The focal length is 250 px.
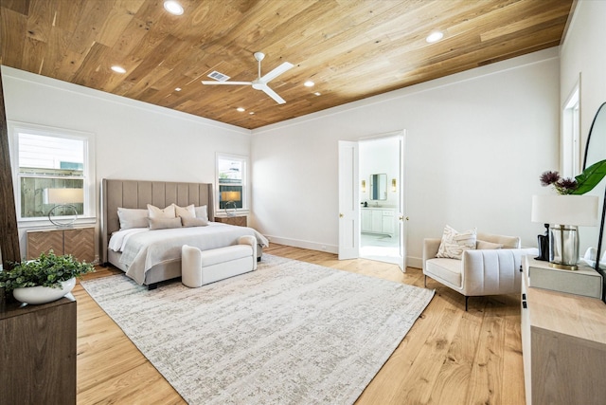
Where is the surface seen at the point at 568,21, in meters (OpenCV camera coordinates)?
(2.75, -1.87, 2.61)

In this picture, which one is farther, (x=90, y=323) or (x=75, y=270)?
(x=90, y=323)

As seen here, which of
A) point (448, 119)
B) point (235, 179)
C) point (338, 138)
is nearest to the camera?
point (448, 119)

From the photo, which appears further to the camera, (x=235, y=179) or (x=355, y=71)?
(x=235, y=179)

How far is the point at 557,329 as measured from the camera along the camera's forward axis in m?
1.12

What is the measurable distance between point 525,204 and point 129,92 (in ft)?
21.4

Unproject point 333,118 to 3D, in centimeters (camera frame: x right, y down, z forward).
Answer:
(66, -180, 539)

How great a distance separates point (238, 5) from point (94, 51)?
2187mm

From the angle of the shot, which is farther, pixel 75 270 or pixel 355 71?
pixel 355 71

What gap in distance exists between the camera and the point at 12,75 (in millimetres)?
3705

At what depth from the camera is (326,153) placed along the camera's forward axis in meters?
5.54

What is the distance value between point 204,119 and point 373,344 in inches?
228

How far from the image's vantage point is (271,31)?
2768 millimetres

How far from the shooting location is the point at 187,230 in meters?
4.34

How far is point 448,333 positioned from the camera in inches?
91.5

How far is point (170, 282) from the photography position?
12.0 ft

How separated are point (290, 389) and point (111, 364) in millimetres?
1377

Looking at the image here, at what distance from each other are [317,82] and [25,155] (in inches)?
184

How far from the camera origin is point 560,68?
10.2ft

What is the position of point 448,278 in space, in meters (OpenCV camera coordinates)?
(1.70, 0.89, 2.95)

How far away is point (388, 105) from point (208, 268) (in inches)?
160

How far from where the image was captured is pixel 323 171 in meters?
5.60

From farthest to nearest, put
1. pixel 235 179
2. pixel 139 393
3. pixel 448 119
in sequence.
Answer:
pixel 235 179 → pixel 448 119 → pixel 139 393
